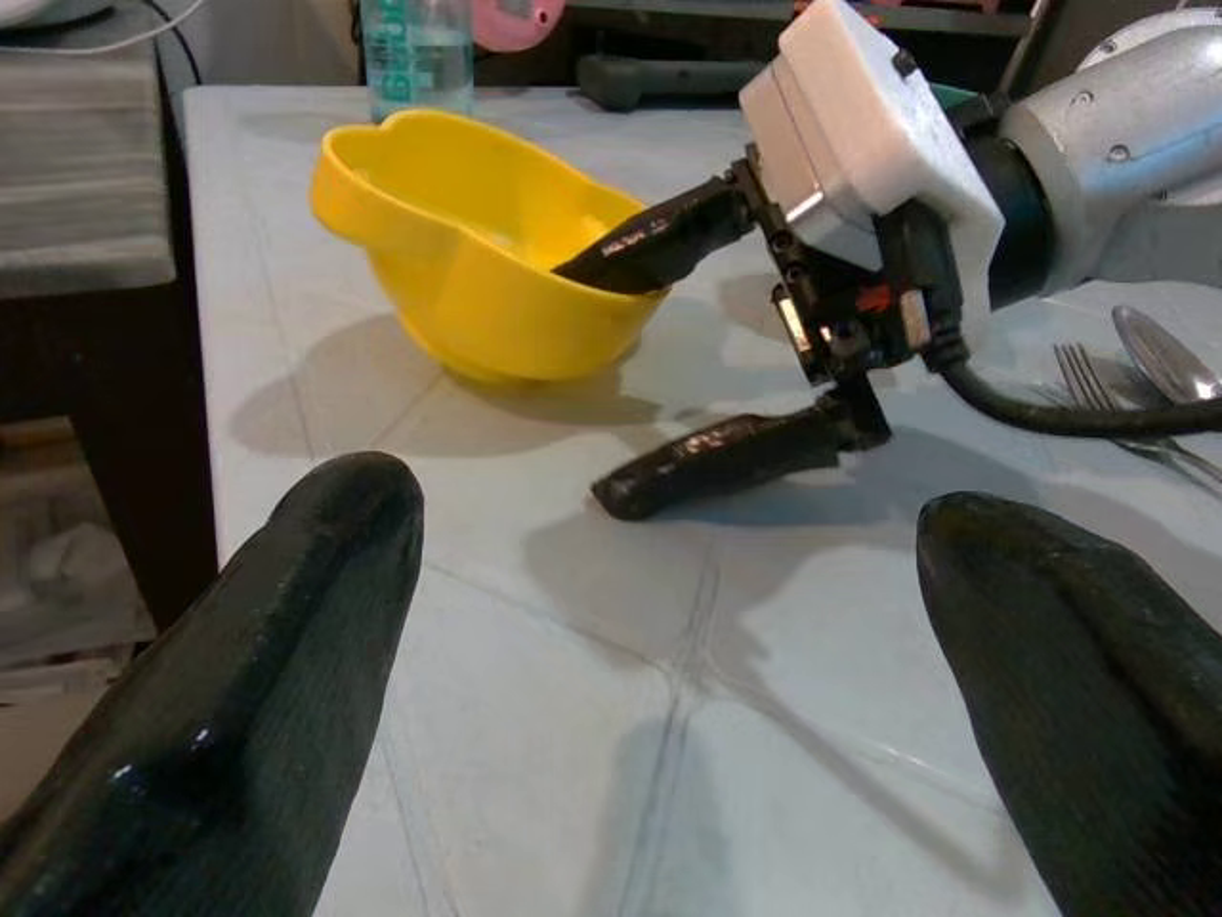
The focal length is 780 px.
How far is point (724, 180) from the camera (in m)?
0.237
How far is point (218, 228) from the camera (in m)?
0.375
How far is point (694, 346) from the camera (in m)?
0.310
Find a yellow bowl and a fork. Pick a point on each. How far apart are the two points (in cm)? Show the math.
Yellow bowl: pixel (506, 314), depth ≈ 23.0 cm
Fork: pixel (1079, 373), depth ≈ 32.2 cm
Offset in the image plane ≈ 22.6 cm
Depth offset = 32.2 - 23.0 = 9.2 cm
Straight-line distance = √(offset in the image plane² + depth offset²) = √(22.6² + 9.2²) = 24.4 cm
